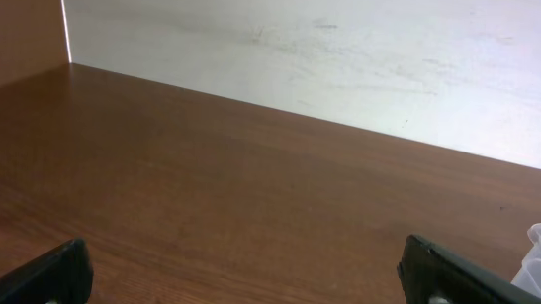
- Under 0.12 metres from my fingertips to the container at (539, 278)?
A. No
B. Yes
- A
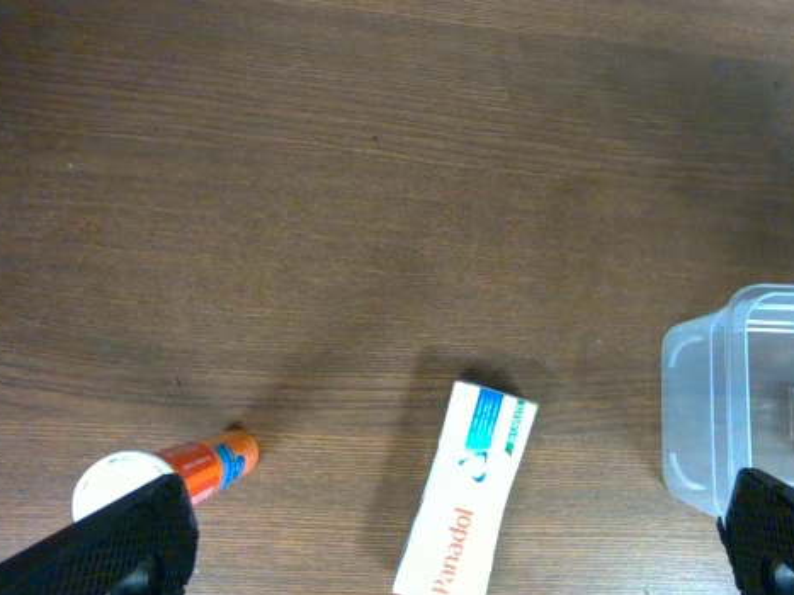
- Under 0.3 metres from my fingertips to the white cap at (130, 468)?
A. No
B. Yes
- B
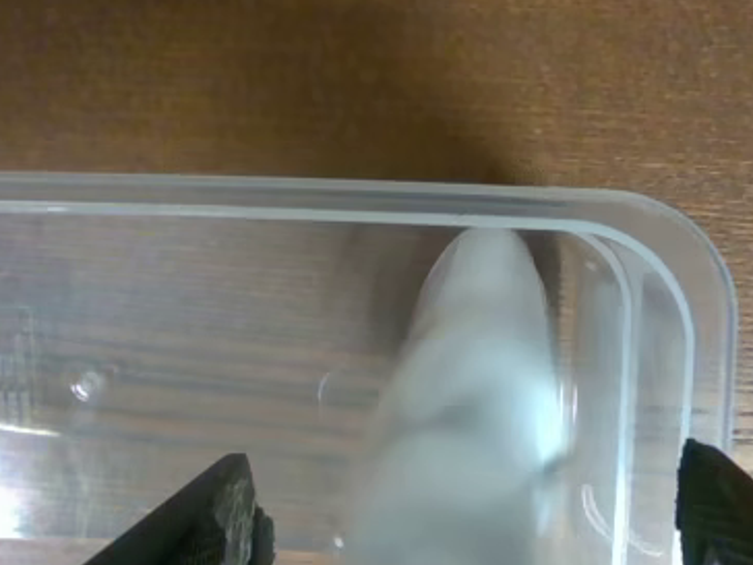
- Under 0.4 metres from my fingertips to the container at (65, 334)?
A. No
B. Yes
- B
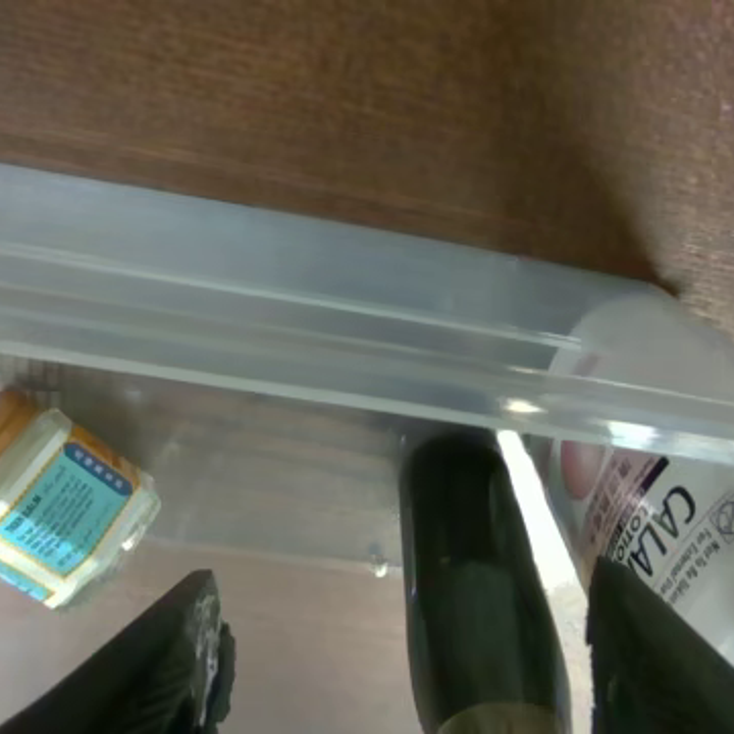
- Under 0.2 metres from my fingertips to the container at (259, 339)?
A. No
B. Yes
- B
